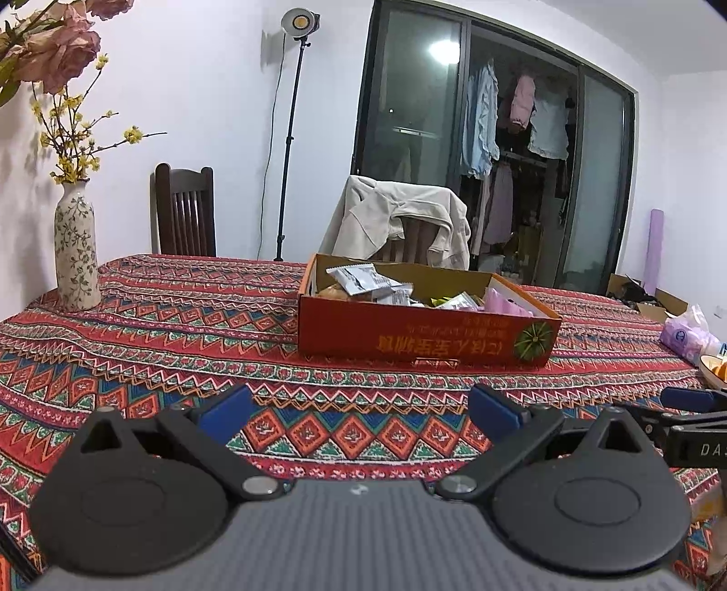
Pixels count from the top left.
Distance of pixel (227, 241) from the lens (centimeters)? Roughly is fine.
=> about 144 centimeters
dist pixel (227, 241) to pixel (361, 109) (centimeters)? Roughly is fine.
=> about 115 centimeters
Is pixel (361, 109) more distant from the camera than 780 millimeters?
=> yes
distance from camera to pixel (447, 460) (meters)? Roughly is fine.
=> about 0.24 meters
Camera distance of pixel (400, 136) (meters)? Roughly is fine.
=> about 2.00 meters
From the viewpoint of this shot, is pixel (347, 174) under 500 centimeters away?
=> yes
